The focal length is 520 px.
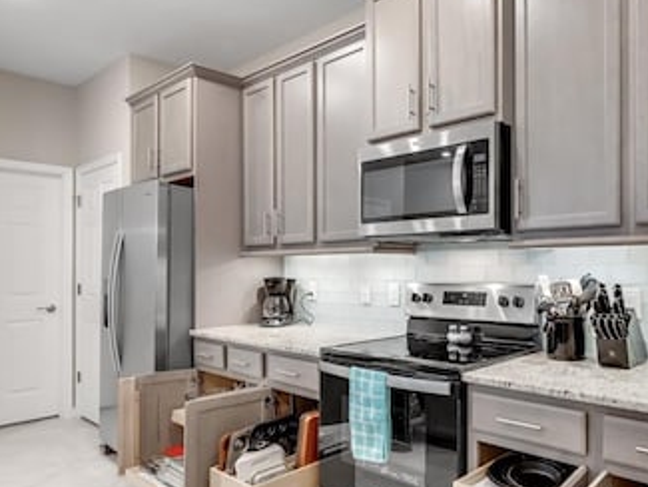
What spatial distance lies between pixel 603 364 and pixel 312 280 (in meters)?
2.07

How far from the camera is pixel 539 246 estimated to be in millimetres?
1797

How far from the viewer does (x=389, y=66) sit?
233 cm

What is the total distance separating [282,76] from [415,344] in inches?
70.7

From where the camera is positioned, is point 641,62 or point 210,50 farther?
point 210,50

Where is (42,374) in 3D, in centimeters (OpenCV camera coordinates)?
(-219, 109, 485)

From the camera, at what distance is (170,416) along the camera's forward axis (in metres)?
3.01

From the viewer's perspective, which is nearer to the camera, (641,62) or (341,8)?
(641,62)

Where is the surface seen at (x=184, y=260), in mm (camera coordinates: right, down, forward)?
(-773, 109, 3367)

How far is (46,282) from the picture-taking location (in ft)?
16.1

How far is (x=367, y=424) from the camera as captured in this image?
1.95 meters

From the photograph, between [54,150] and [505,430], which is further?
[54,150]

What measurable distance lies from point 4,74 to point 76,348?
2.21 metres

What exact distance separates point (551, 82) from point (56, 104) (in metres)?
4.32

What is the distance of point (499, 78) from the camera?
189 centimetres

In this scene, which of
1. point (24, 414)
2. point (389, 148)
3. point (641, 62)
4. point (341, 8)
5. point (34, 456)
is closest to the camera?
point (641, 62)

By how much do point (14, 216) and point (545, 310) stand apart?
436 centimetres

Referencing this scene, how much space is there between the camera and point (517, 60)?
1.88 meters

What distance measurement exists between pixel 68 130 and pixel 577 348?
4.56 meters

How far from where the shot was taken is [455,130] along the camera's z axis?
2.02 metres

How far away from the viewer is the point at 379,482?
6.32ft

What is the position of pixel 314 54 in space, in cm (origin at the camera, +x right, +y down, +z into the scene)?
(-1, -101, 294)

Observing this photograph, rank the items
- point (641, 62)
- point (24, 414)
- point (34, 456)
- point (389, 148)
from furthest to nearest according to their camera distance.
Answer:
point (24, 414)
point (34, 456)
point (389, 148)
point (641, 62)
